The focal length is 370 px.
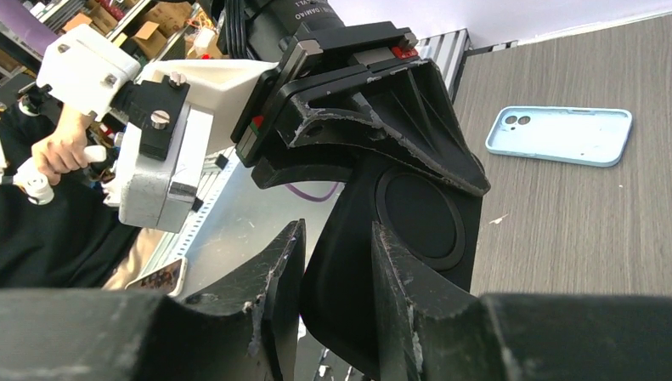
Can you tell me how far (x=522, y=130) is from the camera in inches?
18.69

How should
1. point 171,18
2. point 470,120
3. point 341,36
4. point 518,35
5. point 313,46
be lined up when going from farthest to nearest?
point 171,18 → point 518,35 → point 470,120 → point 341,36 → point 313,46

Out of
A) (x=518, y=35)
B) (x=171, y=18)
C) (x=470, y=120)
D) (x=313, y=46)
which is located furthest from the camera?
(x=171, y=18)

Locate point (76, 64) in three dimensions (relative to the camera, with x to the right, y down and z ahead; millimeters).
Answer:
(-75, -36, 106)

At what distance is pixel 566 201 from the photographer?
1.303ft

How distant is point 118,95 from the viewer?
11.2 cm

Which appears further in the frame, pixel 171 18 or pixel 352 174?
pixel 171 18

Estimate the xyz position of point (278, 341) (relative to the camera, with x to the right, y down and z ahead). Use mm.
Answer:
(-12, 32, 78)

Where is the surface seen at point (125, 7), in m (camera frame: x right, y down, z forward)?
(-1.748, -1.522, 3.056)

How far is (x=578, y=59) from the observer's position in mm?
497

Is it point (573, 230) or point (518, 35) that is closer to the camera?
point (573, 230)

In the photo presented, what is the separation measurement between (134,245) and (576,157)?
105.2 cm

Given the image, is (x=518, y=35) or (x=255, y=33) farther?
(x=518, y=35)

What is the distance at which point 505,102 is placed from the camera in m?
0.523

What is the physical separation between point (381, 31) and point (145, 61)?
3689 millimetres

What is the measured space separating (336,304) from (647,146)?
0.430 metres

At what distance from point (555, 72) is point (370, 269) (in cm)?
50.8

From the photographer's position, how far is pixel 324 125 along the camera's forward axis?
149 mm

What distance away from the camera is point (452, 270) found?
16.9 centimetres

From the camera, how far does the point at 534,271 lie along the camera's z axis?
14.74 inches

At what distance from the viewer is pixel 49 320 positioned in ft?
0.110

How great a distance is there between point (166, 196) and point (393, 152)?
0.328 ft
